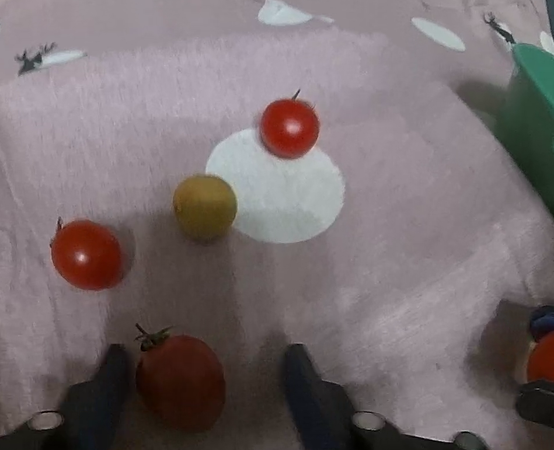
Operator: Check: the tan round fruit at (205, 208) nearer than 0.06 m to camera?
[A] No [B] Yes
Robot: [A]
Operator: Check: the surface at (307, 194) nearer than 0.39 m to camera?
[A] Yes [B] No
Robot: [A]
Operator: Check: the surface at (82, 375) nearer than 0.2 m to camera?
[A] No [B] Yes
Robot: [B]
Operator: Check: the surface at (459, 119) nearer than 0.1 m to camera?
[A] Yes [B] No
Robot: [B]
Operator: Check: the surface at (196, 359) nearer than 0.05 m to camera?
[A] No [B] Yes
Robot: [A]
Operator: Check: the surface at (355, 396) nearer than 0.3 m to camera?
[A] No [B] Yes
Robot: [B]
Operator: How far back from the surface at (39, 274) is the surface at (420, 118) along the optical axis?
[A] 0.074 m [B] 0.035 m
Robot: [A]
